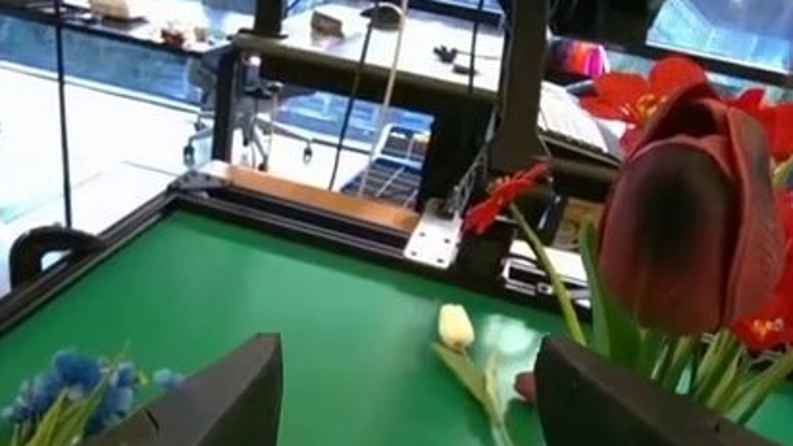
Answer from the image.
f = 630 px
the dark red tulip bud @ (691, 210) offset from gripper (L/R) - 1.8 in right
